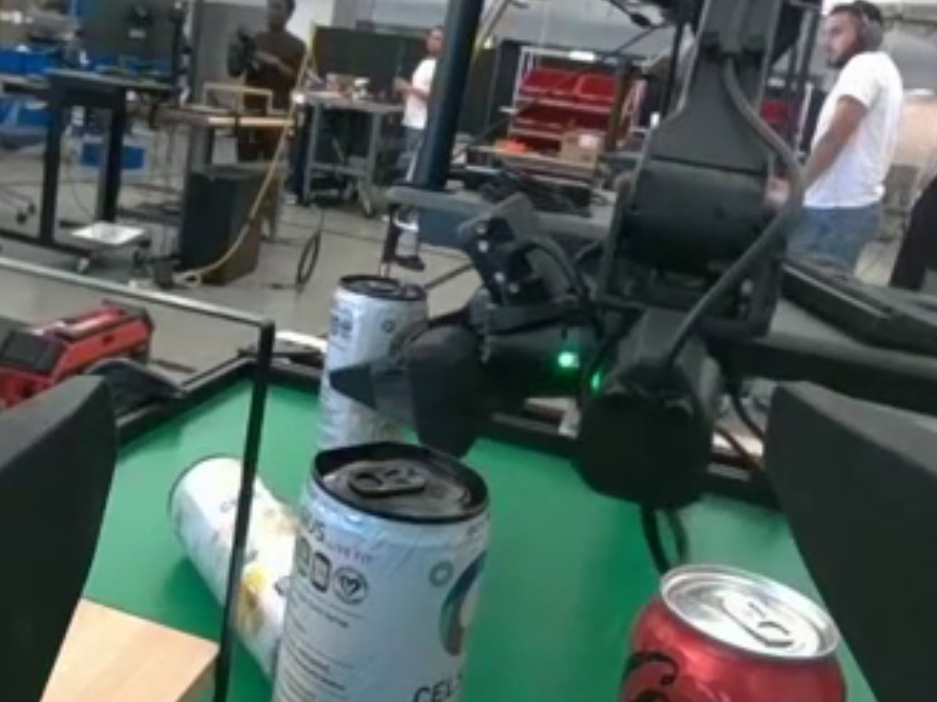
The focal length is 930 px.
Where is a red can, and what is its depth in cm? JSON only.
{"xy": [732, 680], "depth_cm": 26.5}
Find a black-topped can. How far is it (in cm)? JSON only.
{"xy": [393, 502], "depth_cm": 26.2}
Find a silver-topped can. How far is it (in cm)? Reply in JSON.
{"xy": [382, 305], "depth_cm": 53.2}
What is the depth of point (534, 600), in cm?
52.4
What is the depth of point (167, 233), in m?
4.945
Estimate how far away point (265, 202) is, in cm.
488.4
